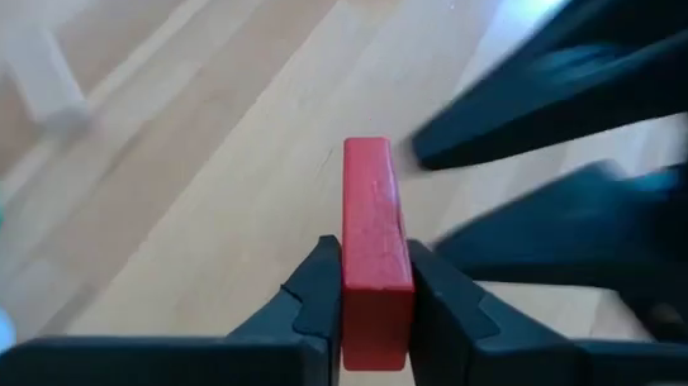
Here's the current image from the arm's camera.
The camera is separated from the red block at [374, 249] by 3.5 in.
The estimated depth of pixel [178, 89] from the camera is 12.3 in.
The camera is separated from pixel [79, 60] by 11.5 in.
